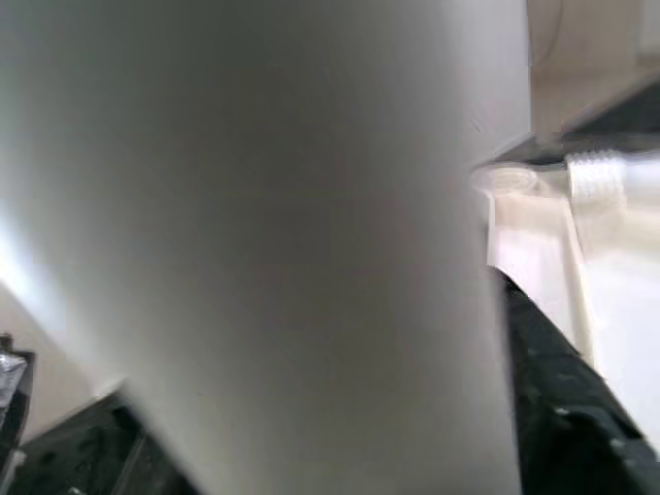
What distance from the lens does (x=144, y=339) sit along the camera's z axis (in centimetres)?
9.3

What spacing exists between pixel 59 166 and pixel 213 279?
0.138 feet

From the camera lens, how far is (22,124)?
0.089 metres

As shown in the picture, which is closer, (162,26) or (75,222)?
(162,26)

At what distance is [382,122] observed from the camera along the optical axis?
8.3cm

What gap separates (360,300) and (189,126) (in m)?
0.048

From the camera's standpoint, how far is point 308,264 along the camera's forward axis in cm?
8.5

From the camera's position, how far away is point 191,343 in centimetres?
8.9

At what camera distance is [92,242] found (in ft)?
0.302

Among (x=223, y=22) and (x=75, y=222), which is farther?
(x=75, y=222)

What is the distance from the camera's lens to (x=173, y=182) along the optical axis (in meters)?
0.079

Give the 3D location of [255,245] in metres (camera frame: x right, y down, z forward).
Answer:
(-0.015, 0.001, 0.082)

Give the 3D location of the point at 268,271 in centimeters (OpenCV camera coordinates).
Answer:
(-1.3, 0.6, 8.4)

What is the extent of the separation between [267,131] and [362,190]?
0.86 inches

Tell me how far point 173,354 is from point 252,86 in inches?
2.32

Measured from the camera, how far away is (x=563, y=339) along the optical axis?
0.080 meters

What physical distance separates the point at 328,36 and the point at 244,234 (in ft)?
0.129

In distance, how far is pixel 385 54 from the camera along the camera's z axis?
8.4 cm

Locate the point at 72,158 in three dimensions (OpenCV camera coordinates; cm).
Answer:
(-5.3, -1.7, 8.6)

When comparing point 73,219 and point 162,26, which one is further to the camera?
point 73,219
